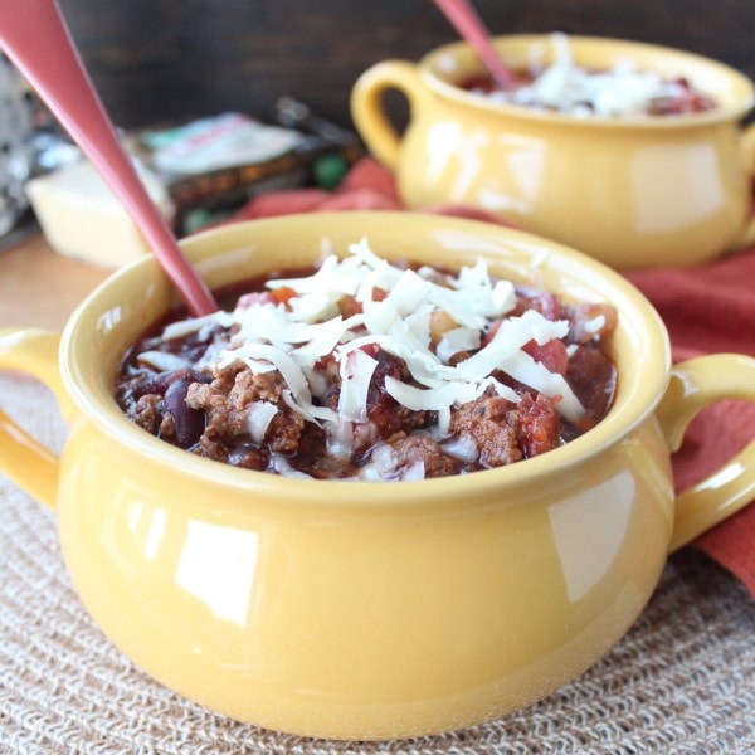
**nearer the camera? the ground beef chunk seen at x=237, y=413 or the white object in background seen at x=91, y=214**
the ground beef chunk

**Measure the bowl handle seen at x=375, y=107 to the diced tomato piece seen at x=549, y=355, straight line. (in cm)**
21.8 cm

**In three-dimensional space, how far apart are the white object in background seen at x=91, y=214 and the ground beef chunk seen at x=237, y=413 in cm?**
21.4 cm

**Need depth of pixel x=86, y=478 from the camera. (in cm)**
30.5 cm

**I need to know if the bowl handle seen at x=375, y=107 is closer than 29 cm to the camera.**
nope

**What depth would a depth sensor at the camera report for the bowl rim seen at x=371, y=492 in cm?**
27.4 cm

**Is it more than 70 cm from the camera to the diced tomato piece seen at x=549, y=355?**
nope

